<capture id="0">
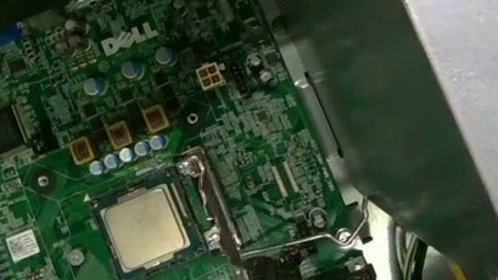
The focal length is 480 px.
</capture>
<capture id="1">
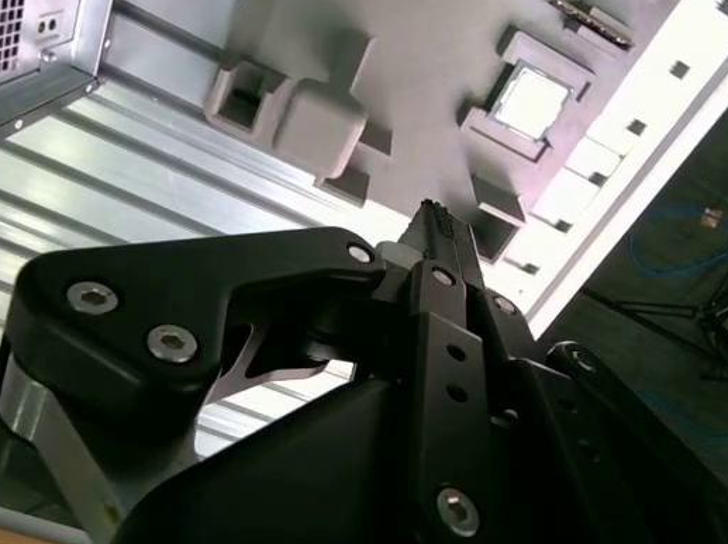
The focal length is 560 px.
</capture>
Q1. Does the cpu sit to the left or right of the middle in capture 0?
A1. Left

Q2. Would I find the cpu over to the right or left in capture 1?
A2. Right

